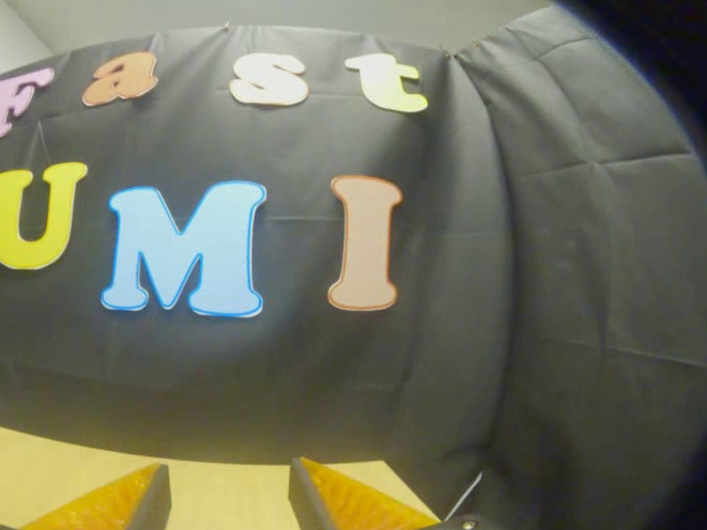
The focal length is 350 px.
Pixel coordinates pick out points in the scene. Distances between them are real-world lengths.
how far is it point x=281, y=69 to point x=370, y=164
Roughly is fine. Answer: 435 mm
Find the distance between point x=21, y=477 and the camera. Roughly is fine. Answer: 270 mm
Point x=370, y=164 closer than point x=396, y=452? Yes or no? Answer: no
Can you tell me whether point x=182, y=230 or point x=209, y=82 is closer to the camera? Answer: point x=182, y=230
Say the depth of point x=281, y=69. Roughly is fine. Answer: 865 mm
